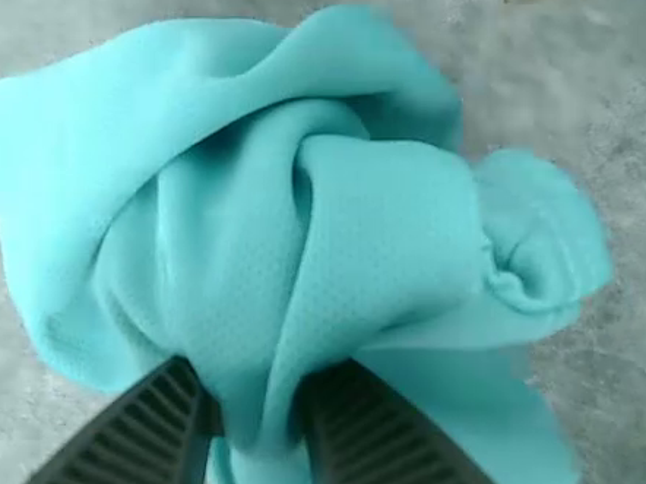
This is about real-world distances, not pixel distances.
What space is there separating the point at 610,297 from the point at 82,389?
0.807 ft

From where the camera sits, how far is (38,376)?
0.337 meters

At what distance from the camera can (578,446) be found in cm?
26.3

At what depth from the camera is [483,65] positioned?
0.268 m

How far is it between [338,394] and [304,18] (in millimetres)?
216

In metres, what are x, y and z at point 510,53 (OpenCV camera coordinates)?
(0.074, -0.075, 0.265)

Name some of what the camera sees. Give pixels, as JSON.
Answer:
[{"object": "teal shirt", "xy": [287, 255]}]

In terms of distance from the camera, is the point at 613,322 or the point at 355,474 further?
the point at 613,322

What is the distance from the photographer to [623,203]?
0.835ft

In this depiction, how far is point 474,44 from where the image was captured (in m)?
0.269

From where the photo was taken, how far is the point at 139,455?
0.096 meters

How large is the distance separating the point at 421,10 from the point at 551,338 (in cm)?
14.2

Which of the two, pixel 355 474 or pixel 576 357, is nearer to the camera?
pixel 355 474

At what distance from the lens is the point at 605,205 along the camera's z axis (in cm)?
25.6

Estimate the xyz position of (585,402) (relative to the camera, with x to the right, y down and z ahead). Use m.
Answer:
(0.101, 0.062, 0.261)

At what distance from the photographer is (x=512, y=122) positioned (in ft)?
0.871

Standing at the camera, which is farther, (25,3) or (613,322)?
(25,3)

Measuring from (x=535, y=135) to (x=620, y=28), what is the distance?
48mm
